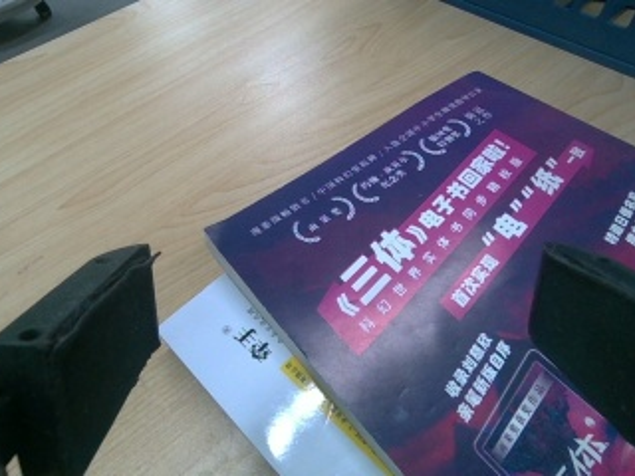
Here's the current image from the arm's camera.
Operator: what depth is the white book at (243, 348) at
Robot: Roughly 0.164 m
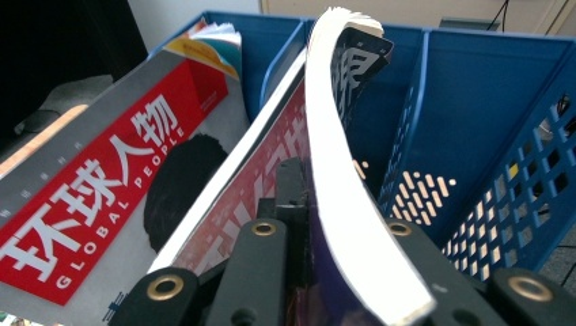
Operator: what depth is the magazine at (114, 177) at
Robot: Roughly 0.176 m
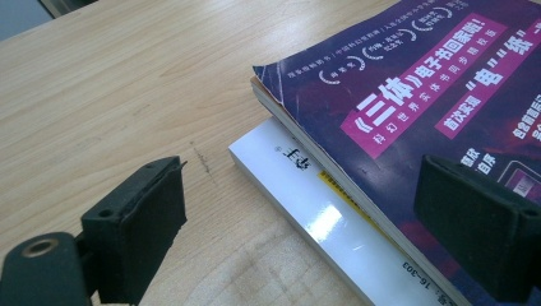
Operator: what depth is the point at (411, 21) at
Robot: Roughly 0.179 m
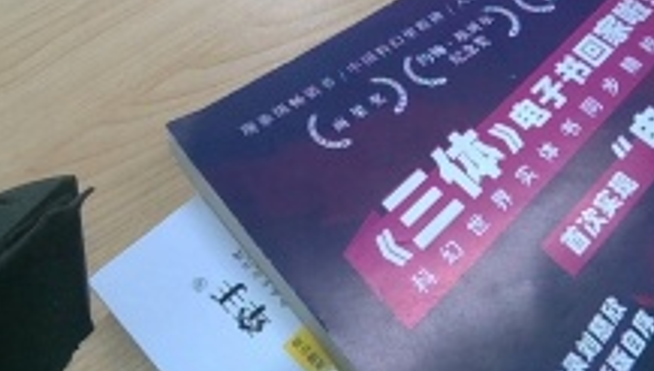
Operator: what depth is the purple book at (598, 242) at
Robot: Roughly 0.149 m
